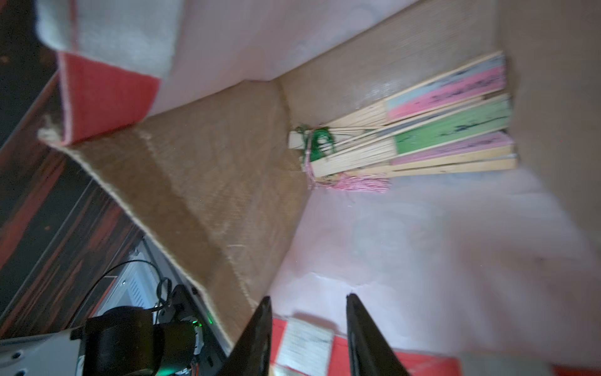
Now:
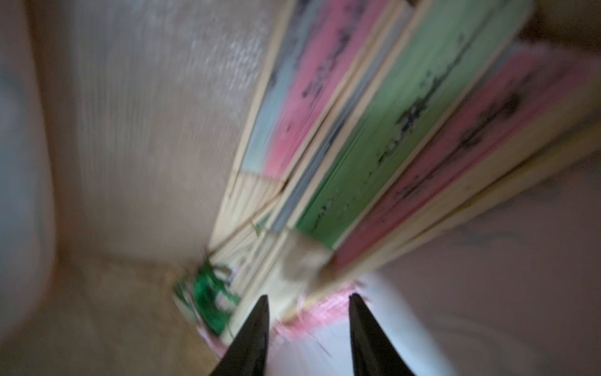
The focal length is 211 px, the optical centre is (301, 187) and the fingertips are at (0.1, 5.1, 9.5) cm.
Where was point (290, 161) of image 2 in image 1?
[403, 116]
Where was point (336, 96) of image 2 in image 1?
[442, 107]
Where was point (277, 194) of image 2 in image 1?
[382, 125]
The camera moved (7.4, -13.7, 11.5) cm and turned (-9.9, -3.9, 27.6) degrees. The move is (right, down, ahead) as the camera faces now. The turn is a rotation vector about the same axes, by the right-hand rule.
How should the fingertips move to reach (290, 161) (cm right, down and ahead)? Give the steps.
Same point in image 1: (403, 116)
Lens distortion: small, but non-square pixels can throw off triangulation
Estimated depth ≈ 10.0 cm
Right of the camera = (x - centre x) · depth / focal length = (290 - 301) · 10.0 / 211 = -0.5 cm
Down from the camera = (y - centre y) · depth / focal length = (161 - 187) · 10.0 / 211 = -1.2 cm
From the fingertips = (right, down, depth) - fingertips = (-0.5, -1.2, 10.0) - (0.1, 5.1, 9.5) = (-0.6, -6.3, 0.5) cm
Is that point where the fingertips would close? no
